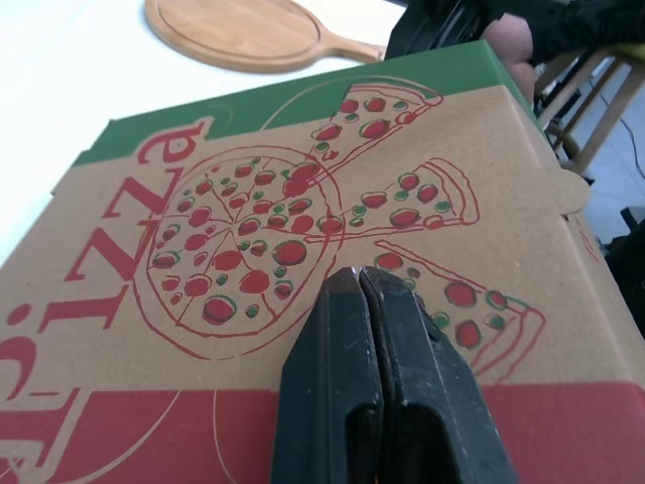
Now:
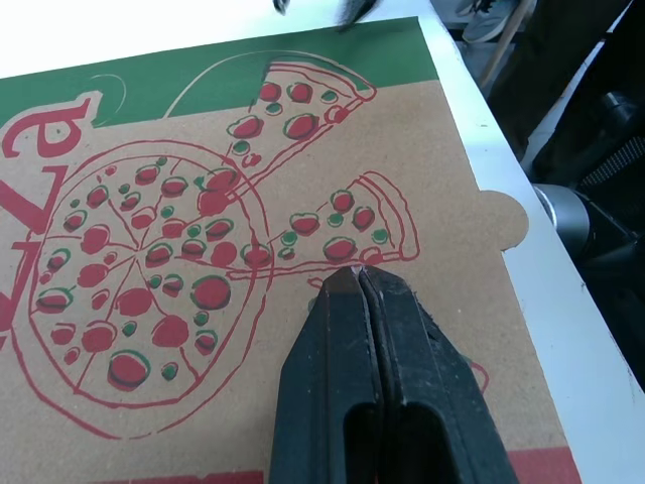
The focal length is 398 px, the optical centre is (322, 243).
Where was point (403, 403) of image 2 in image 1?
on the gripper
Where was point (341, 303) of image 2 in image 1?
on the gripper
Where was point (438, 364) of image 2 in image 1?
on the gripper
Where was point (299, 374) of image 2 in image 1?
on the gripper
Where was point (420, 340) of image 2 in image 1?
on the gripper
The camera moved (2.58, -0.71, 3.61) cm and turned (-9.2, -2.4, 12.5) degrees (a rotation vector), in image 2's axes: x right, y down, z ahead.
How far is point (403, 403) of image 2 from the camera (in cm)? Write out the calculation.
Same point in image 1: it moves with the camera, so can't triangulate
Depth by eye ≈ 5.7 cm
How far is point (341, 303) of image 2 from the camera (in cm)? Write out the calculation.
Same point in image 1: it moves with the camera, so can't triangulate
Depth by eye ≈ 7.7 cm
